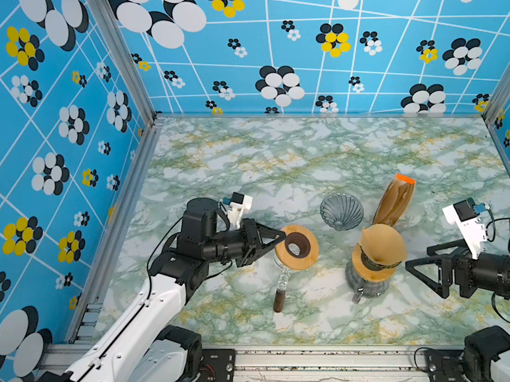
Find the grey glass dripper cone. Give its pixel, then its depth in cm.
(340, 211), 95.2 cm
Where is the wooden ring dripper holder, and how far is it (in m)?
(372, 273), 0.781 m
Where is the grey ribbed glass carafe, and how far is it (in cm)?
(362, 286), 79.0 cm
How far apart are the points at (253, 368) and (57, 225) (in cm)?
53.6
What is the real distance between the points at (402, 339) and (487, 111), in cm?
82.8
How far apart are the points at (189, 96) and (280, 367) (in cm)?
85.5
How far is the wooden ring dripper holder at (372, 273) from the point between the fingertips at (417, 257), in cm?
16.5
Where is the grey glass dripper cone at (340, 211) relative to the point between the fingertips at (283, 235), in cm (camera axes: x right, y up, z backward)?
14.5, 2.0, -18.3
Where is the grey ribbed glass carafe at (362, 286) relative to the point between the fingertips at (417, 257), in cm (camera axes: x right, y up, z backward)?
-7.5, -11.0, -14.4
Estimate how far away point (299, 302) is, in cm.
84.2
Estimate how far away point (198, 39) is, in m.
1.043
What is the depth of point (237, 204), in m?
0.757
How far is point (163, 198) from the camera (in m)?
1.031
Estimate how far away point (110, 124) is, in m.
1.035
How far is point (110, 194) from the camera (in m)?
1.047
